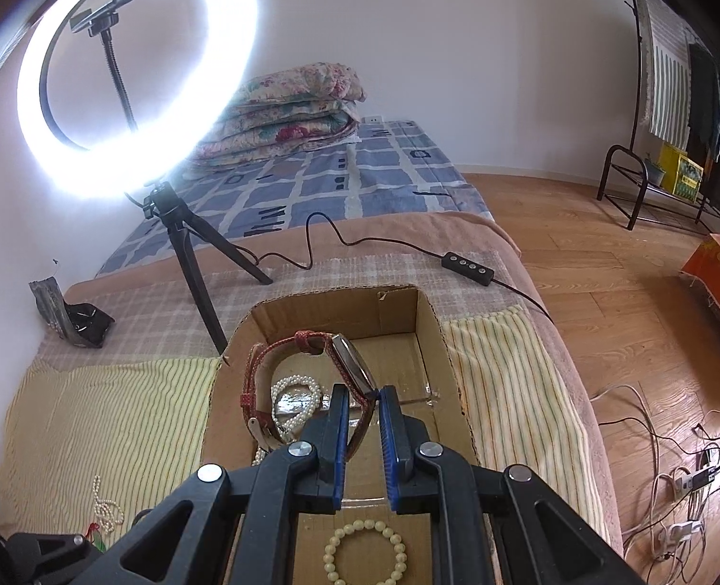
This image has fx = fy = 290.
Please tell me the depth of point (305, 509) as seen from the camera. about 6.0 centimetres
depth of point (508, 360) about 25.0 centimetres
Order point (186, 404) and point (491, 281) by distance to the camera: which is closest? point (186, 404)
